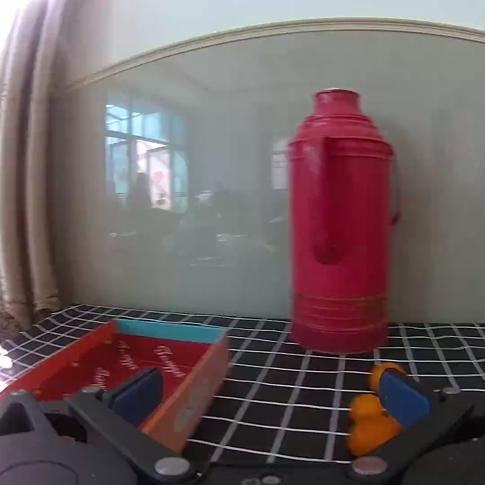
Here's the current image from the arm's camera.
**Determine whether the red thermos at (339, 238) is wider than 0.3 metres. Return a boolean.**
false

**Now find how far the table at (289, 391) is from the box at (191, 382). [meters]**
I get 0.124 metres.

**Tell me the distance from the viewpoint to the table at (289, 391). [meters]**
Maybe 0.360 metres.

